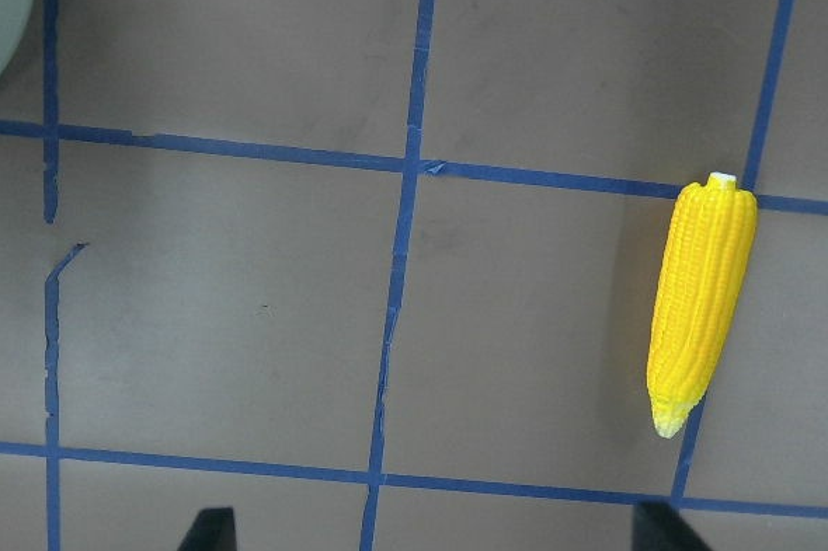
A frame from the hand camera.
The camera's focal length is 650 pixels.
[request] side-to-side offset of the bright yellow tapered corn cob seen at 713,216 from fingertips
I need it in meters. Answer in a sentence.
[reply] The sideways correction needed to align the end effector with the bright yellow tapered corn cob seen at 713,216 is 0.197 meters to the right.
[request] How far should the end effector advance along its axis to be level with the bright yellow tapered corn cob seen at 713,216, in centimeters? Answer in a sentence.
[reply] Looking down the gripper's axis, the fingertips are behind the bright yellow tapered corn cob seen at 713,216 by 26.5 centimeters.
